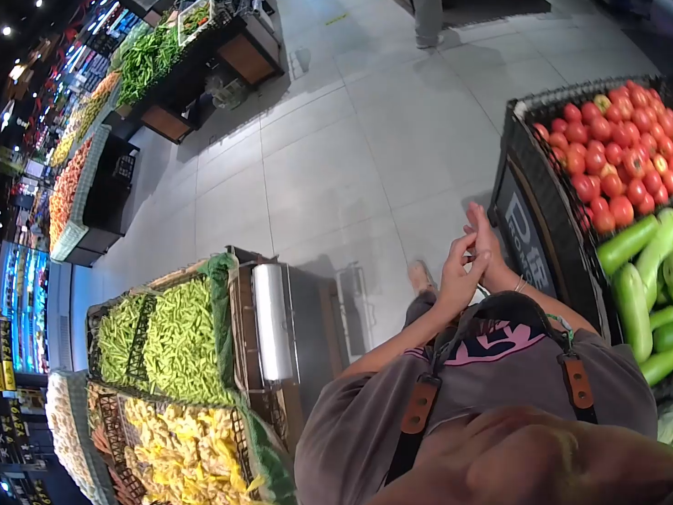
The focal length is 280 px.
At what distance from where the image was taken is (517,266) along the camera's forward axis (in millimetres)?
1054

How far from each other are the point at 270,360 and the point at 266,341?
0.059 metres

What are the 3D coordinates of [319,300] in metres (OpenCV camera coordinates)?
(-0.082, 0.234, 1.367)

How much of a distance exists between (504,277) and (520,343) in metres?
0.142

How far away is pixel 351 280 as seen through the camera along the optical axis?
1617mm

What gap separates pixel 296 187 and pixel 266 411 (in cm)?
149.4

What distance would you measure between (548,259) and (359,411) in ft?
2.427

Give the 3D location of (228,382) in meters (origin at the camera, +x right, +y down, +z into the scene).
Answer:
(-0.325, 0.396, 0.747)

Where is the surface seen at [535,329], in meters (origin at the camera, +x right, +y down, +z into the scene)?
(0.233, 0.089, 0.259)

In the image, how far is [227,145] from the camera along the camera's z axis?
2.379 m

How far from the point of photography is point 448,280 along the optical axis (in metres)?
0.392

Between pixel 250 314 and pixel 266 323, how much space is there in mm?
69

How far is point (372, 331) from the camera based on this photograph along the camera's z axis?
1479 millimetres

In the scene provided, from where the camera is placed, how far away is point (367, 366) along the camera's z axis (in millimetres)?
400

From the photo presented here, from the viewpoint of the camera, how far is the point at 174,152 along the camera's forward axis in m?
2.885

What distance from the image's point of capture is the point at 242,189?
7.085ft

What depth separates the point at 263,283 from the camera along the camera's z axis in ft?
2.841
